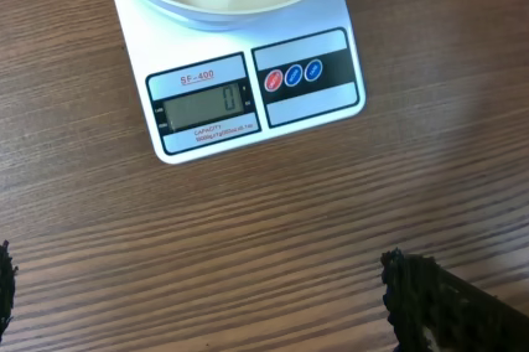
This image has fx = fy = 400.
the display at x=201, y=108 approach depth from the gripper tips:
17.8 centimeters
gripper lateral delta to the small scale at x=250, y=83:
2.8 centimeters to the right
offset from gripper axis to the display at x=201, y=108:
0.5 centimeters to the left, then 3.4 centimeters down
